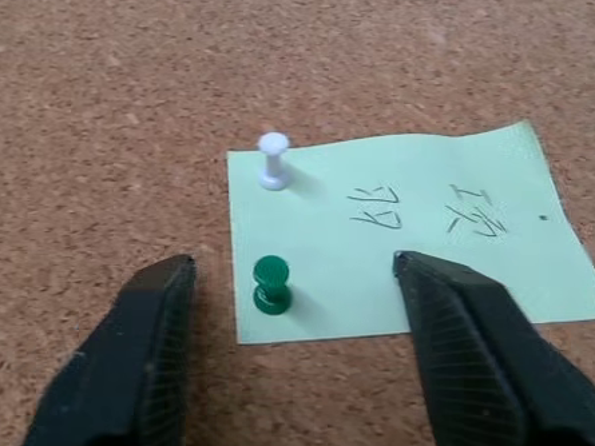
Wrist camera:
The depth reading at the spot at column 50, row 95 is 13.8 centimeters.
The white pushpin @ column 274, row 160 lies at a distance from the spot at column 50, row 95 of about 6.8 centimeters.
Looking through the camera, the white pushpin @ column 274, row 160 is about 11.9 centimeters away.
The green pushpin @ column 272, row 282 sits 9.8 centimeters from the camera.
